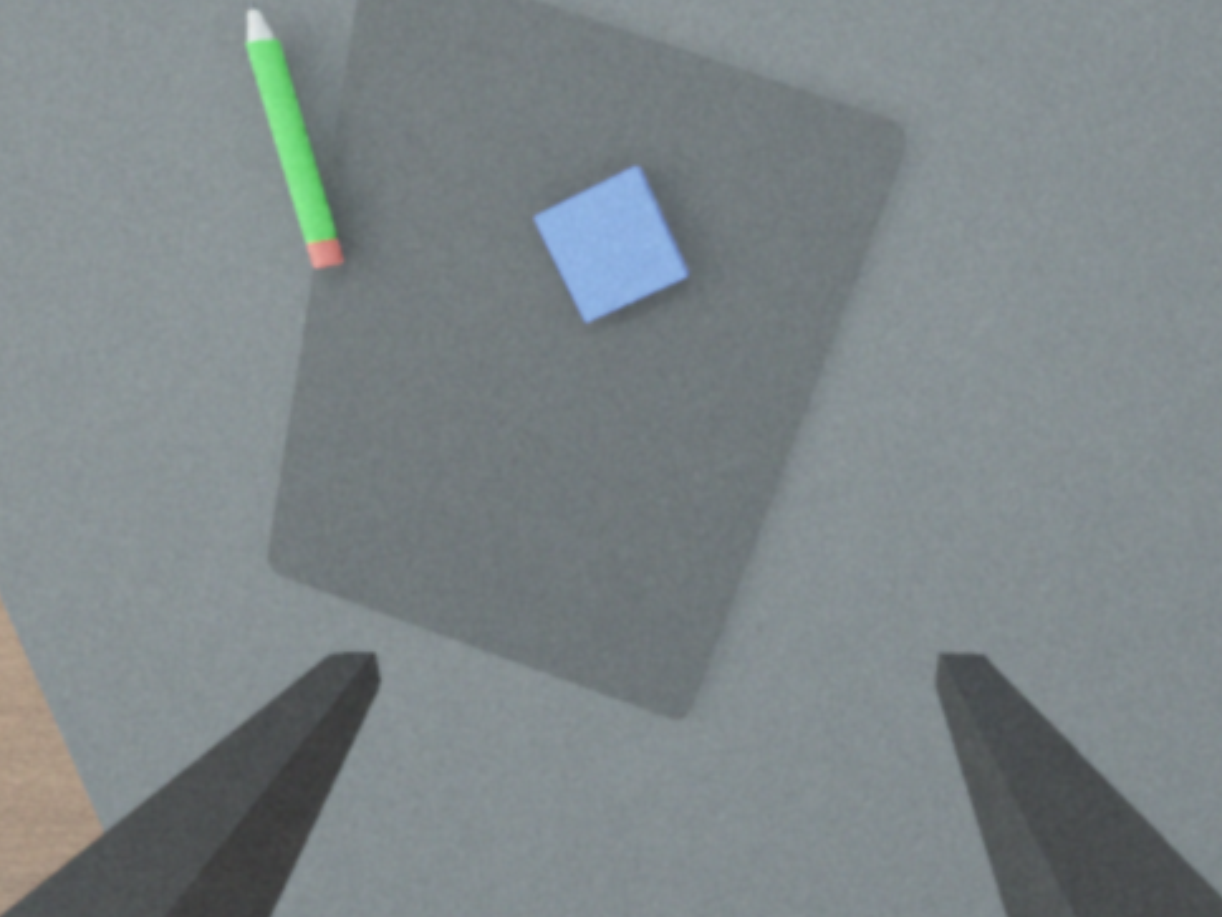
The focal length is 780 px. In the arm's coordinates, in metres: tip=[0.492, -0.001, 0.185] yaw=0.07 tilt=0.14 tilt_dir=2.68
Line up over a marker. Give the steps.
Marker: pixel (291, 142)
Going straight down, the gripper lands at: (764, 334)
Offset right in the image ≈ -0.229 m
Offset up in the image ≈ 0.091 m
Image right, in the arm's axes = (cos(yaw), sin(yaw)) = (cos(0.07), sin(0.07)) = (0.998, 0.070)
Image up, in the arm's axes = (-sin(yaw), cos(yaw)) = (-0.070, 0.998)
Move = offset right × image right + offset up × image up = -0.229 × (0.998, 0.070) + 0.091 × (-0.070, 0.998) = (-0.235, 0.075) m
Goal = tip + move = (0.492, -0.001) + (-0.235, 0.075) = (0.257, 0.074) m
Length of the move = √((-0.235)² + 0.075²) = 0.247 m
Lined up already (within 0.02 m)? 0.247 ≥ 0.02, so no
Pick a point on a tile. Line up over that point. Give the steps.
Tile: pixel (612, 243)
Going straight down, the gripper lands at: (764, 334)
Offset right in the image ≈ -0.073 m
Offset up in the image ≈ 0.044 m
Image right, in the arm's axes = (cos(yaw), sin(yaw)) = (cos(0.07), sin(0.07)) = (0.998, 0.070)
Image up, in the arm's axes = (-sin(yaw), cos(yaw)) = (-0.070, 0.998)
Move = offset right × image right + offset up × image up = -0.073 × (0.998, 0.070) + 0.044 × (-0.070, 0.998) = (-0.076, 0.039) m
Goal = tip + move = (0.492, -0.001) + (-0.076, 0.039) = (0.416, 0.038) m
Length of the move = √((-0.076)² + 0.039²) = 0.085 m
Lined up already (within 0.02 m)? 0.085 ≥ 0.02, so no
